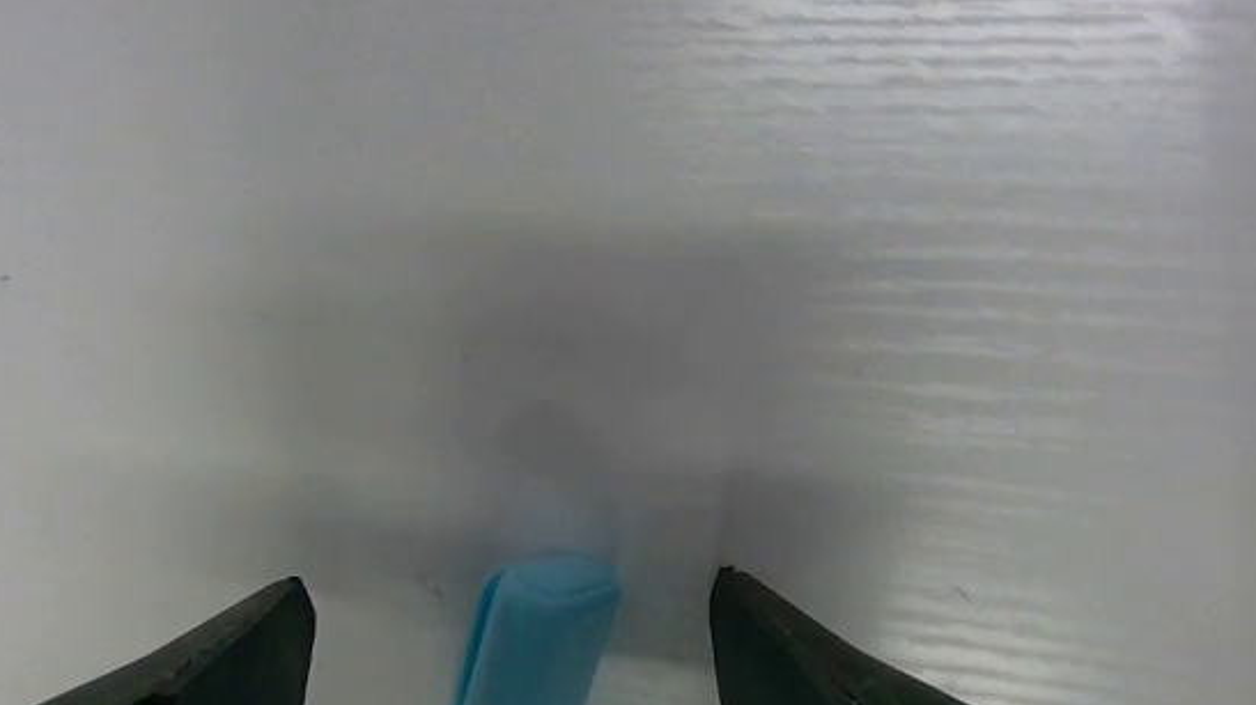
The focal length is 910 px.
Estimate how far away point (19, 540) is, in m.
0.18
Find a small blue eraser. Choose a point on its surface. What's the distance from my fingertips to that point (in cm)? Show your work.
Where the fingertips would meet: at (509, 597), depth ≈ 14.9 cm
Small blue eraser: at (545, 611), depth ≈ 14.9 cm
Forward = object depth − fingertip depth = 14.9 − 14.9 = 0.0 cm
Right of the fingertips ≈ 0.6 cm
Down from the fingertips ≈ 0.2 cm
Total distance = √(forward² + right² + down²) = √(0.0² + 0.6² + 0.2²) = 0.6 cm
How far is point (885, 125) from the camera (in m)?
0.13
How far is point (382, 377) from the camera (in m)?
0.15
